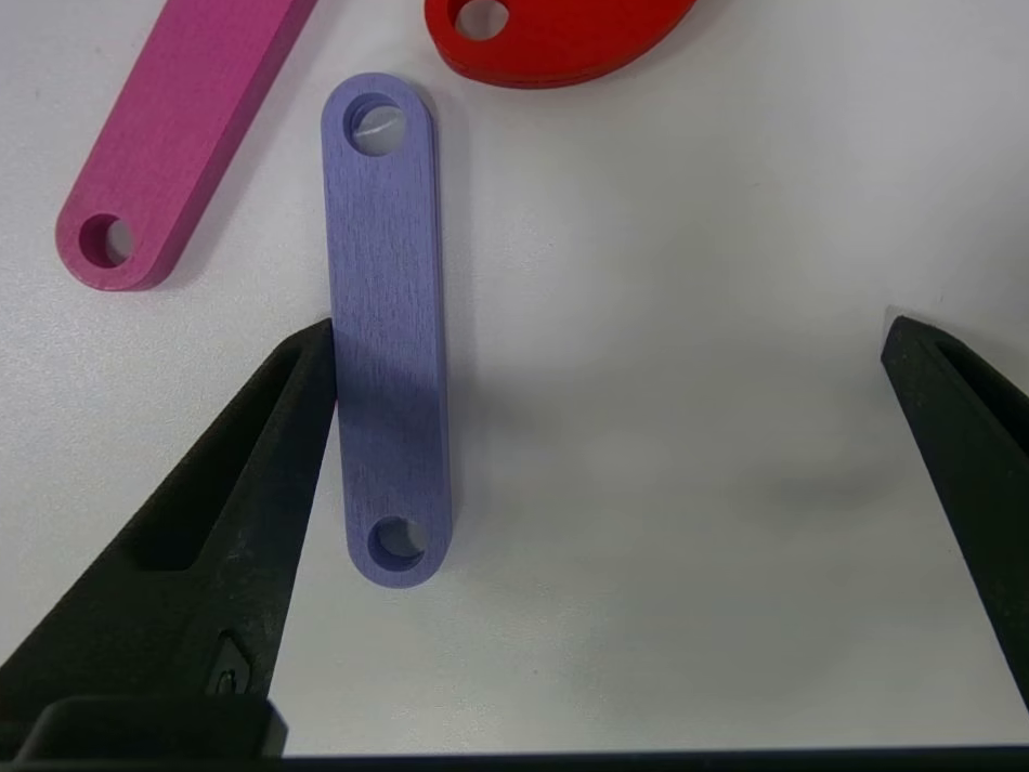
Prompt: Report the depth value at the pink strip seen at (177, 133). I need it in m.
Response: Close to 0.11 metres.

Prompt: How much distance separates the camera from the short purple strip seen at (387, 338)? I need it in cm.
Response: The camera is 12 centimetres from the short purple strip seen at (387, 338).

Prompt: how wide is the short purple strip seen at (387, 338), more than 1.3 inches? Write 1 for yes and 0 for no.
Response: 0

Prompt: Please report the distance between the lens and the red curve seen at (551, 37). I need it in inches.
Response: Maybe 5 inches.

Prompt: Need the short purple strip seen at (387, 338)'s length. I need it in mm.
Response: My estimate is 88 millimetres.

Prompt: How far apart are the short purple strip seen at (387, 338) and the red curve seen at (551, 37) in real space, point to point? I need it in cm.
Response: They're about 6 centimetres apart.

